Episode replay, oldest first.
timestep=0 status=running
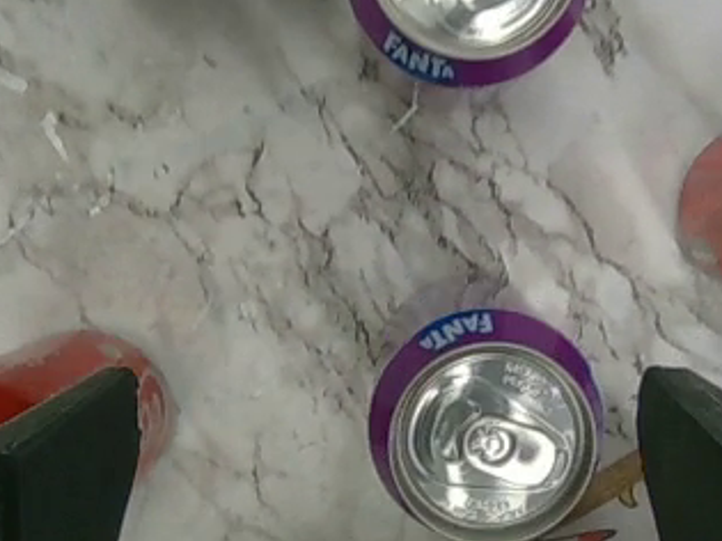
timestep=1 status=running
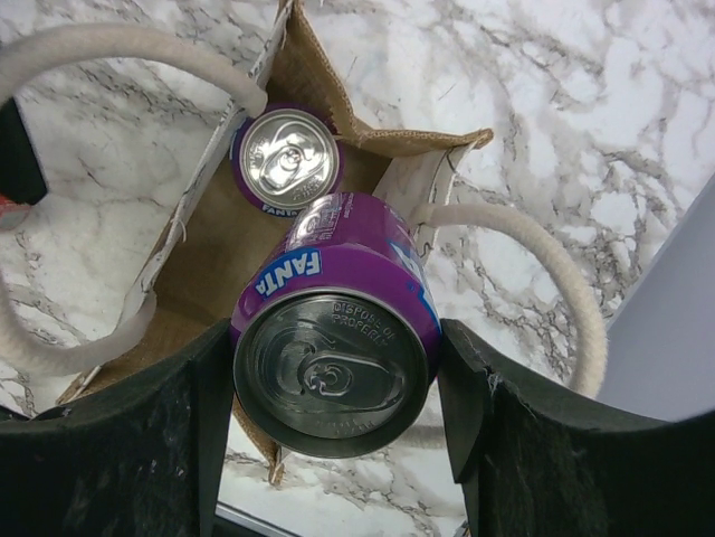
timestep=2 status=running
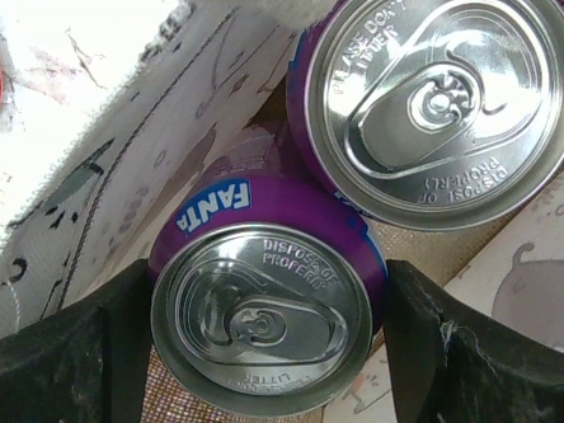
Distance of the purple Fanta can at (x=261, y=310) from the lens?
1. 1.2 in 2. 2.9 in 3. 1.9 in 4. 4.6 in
4. 4.6 in
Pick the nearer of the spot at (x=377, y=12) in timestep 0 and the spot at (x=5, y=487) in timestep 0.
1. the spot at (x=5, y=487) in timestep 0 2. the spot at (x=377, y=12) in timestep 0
1. the spot at (x=5, y=487) in timestep 0
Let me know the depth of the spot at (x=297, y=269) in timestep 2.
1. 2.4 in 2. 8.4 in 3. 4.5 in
3. 4.5 in
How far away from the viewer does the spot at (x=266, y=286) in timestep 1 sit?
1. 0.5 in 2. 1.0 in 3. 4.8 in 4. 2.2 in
3. 4.8 in
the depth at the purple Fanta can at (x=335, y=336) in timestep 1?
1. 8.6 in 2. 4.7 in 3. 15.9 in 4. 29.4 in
2. 4.7 in
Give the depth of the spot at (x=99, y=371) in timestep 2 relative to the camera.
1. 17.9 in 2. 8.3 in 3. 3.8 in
3. 3.8 in
